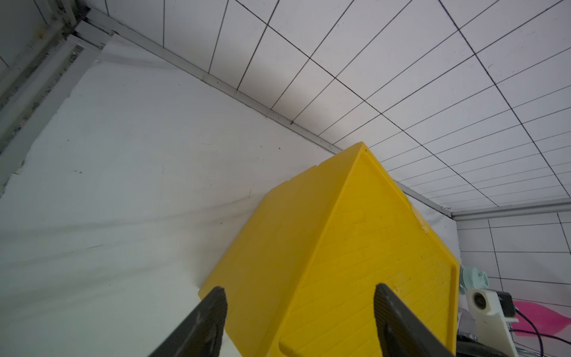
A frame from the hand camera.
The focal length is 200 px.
The surface at <202, 69> has a depth from the camera of 384 millimeters.
The distance between the lens and the surface at <207, 260> is 299 millimeters.
Going straight from the surface at <147, 64> to the surface at <504, 40> covers 528 millimeters.
The real-world distance between the surface at <194, 167> and the surface at <202, 69> is approximately 191 millimeters.
The camera sees the surface at <504, 40> at a depth of 275 millimeters.
